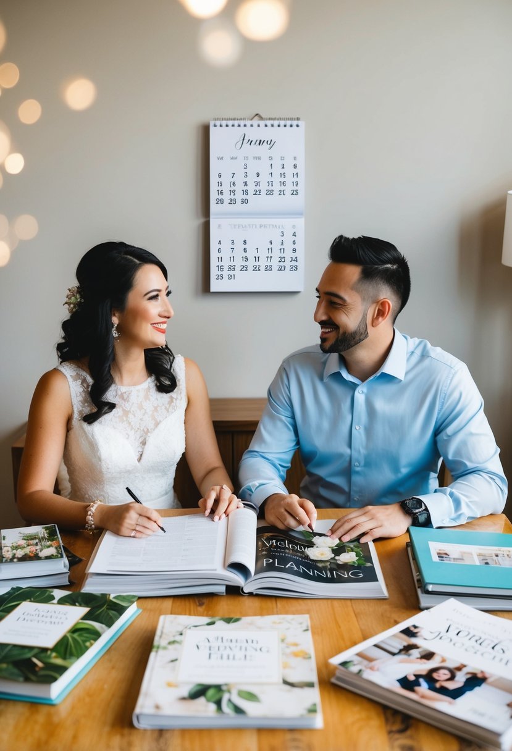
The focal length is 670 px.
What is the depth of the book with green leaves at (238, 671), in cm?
92.9
